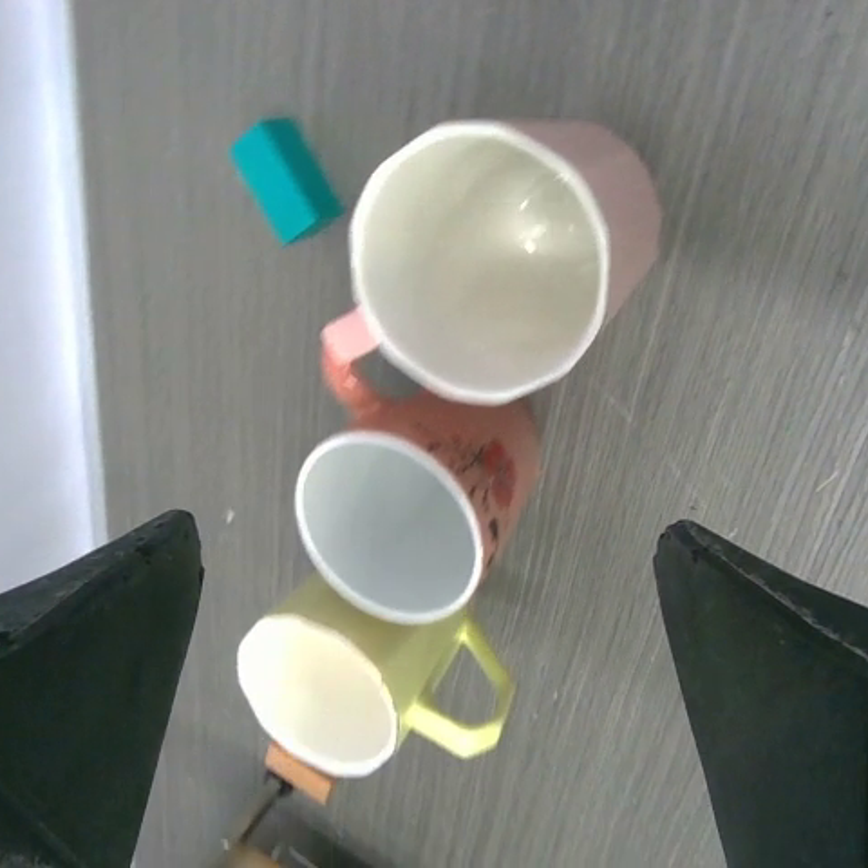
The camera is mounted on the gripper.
the orange mug at pixel (396,505) forward distance from tips along the gripper's pointing direction (centimetres):
11.8
camera-to-pink mug at pixel (507,208) distance (centimetres):
32.4
the pink mug at pixel (507,208) offset left or right of the fingertips (centimetres; positive means right):
+3.0
the orange mug at pixel (396,505) left or right of hand:
left
